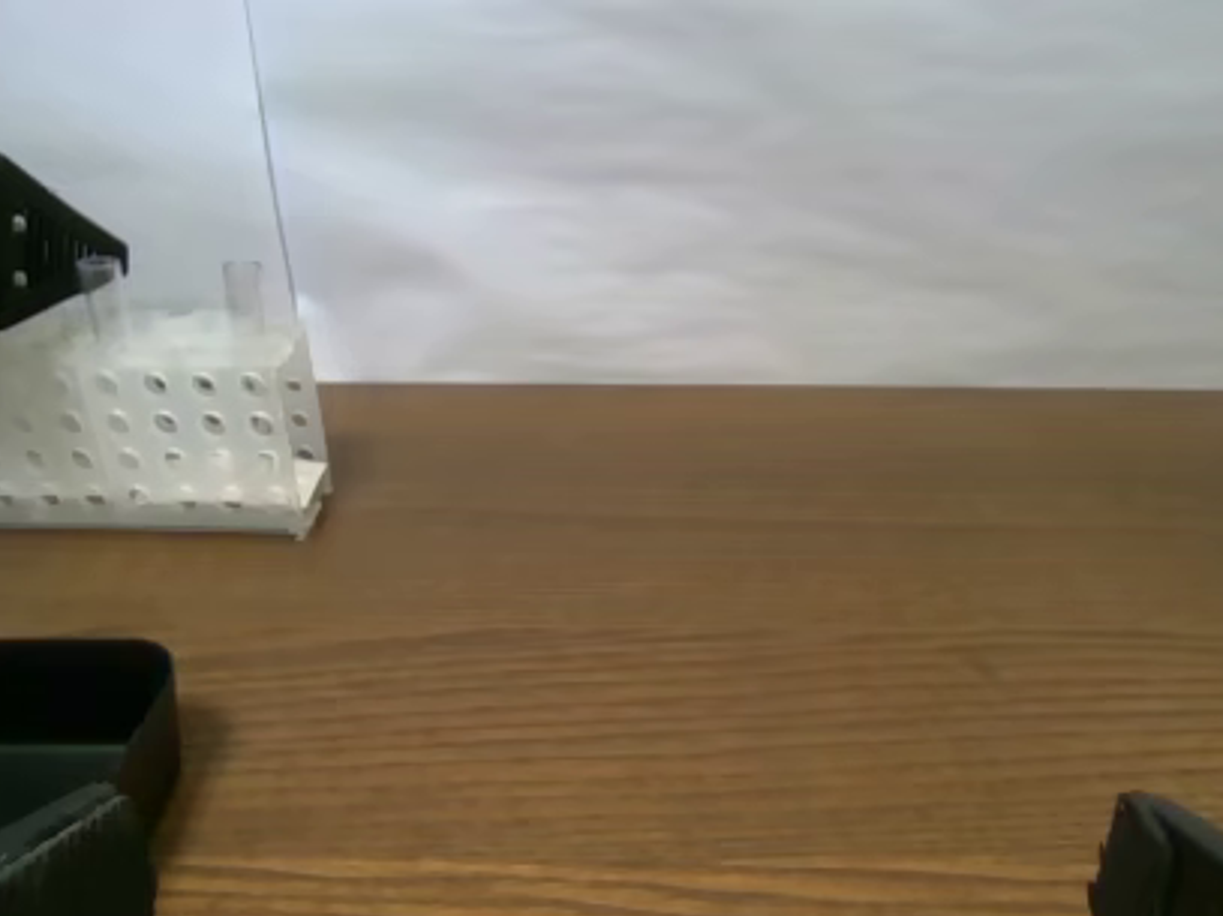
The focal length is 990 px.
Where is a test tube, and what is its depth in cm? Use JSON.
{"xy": [100, 271], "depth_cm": 43.0}
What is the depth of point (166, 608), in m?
0.43
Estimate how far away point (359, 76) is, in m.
0.54
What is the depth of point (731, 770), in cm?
35.1
